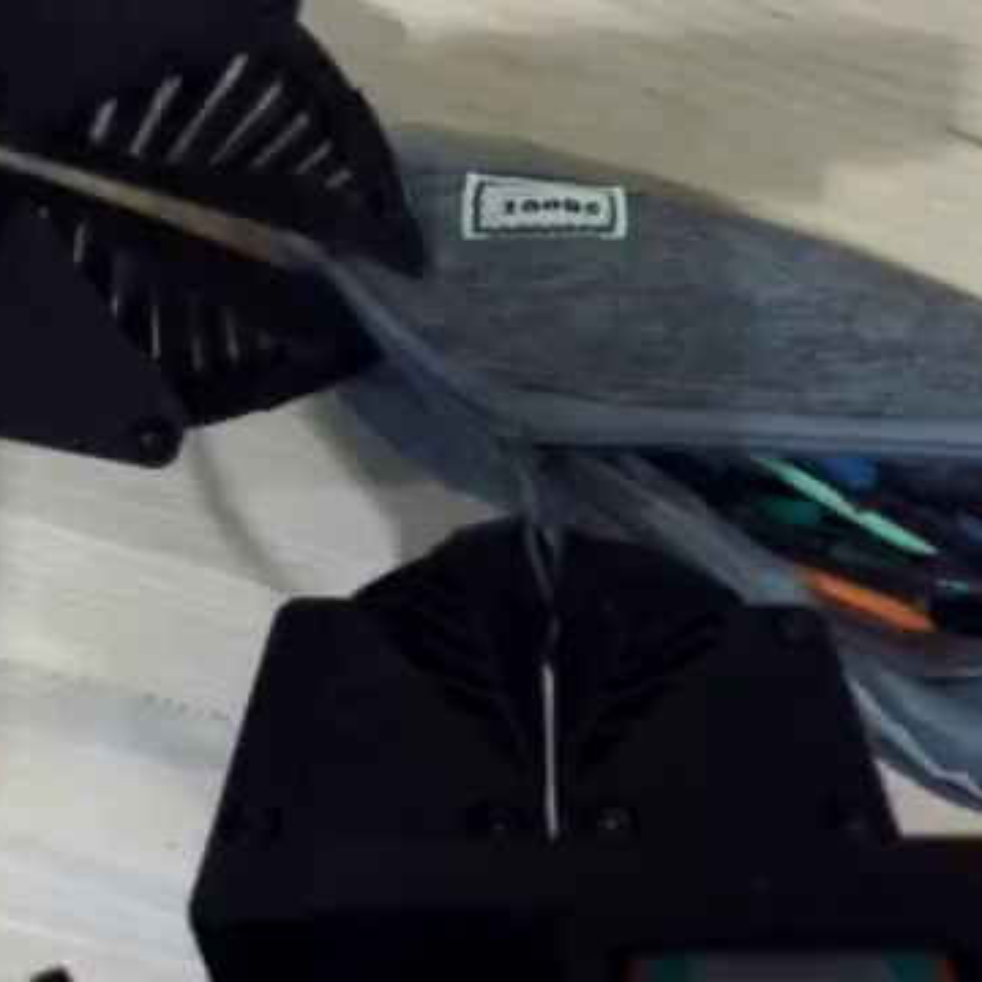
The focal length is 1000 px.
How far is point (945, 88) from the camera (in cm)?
26.4
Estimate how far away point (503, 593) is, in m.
0.174
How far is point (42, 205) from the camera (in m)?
0.155
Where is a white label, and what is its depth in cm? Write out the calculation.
Location: (516, 205)
Endpoints: (465, 205), (626, 205)
Span in pixels = 626 − 465 = 161 px
True span ≈ 3.6 cm
Depth = focal length × true span / span in pixels = 1000 × 3.6 / 161 = 22.4 cm
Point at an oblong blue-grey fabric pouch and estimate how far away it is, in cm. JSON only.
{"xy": [626, 325], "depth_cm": 21.4}
